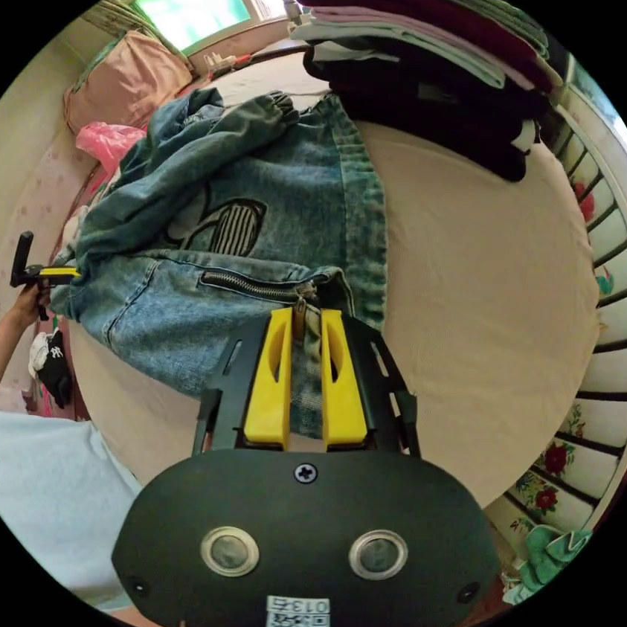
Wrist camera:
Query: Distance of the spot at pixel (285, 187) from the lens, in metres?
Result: About 0.228 m
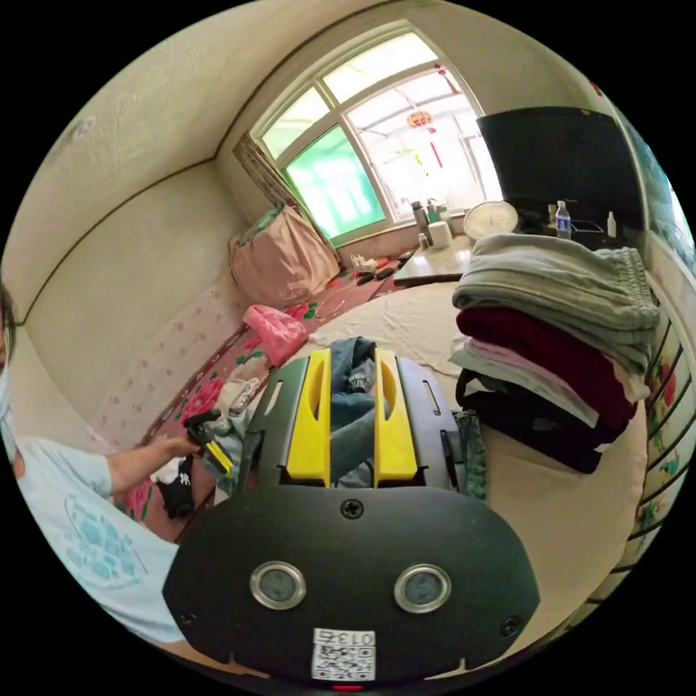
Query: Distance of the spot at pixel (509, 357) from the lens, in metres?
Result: About 0.284 m
